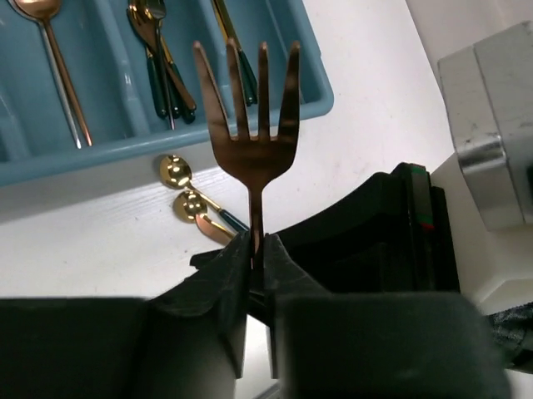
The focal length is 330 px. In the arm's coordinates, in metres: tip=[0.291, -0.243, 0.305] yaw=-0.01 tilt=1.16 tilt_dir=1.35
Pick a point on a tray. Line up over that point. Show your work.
Tray: pixel (102, 50)
Going straight down, the gripper lands at: (256, 239)
Offset right in the image ≈ -0.089 m
Offset up in the image ≈ 0.236 m
Image right, in the arm's axes = (cos(yaw), sin(yaw)) = (cos(-0.01), sin(-0.01)) = (1.000, -0.010)
Image up, in the arm's axes = (-sin(yaw), cos(yaw)) = (0.010, 1.000)
Move = offset right × image right + offset up × image up = -0.089 × (1.000, -0.010) + 0.236 × (0.010, 1.000) = (-0.087, 0.237) m
New position = tip + move = (0.291, -0.243) + (-0.087, 0.237) = (0.204, -0.006) m
Distance to move = √((-0.087)² + 0.237²) = 0.252 m
Lined up already (within 0.02 m)? 0.252 ≥ 0.02, so no
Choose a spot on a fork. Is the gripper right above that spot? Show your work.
Fork: pixel (256, 160)
Going straight down, the gripper lands at: (256, 239)
Offset right in the image ≈ -0.014 m
Offset up in the image ≈ 0.025 m
Image right, in the arm's axes = (cos(yaw), sin(yaw)) = (cos(-0.01), sin(-0.01)) = (1.000, -0.010)
Image up, in the arm's axes = (-sin(yaw), cos(yaw)) = (0.010, 1.000)
Move = offset right × image right + offset up × image up = -0.014 × (1.000, -0.010) + 0.025 × (0.010, 1.000) = (-0.014, 0.025) m
New position = tip + move = (0.291, -0.243) + (-0.014, 0.025) = (0.277, -0.218) m
Distance to move = √((-0.014)² + 0.025²) = 0.029 m
Lined up (within 0.02 m)? 0.029 ≥ 0.02, so no
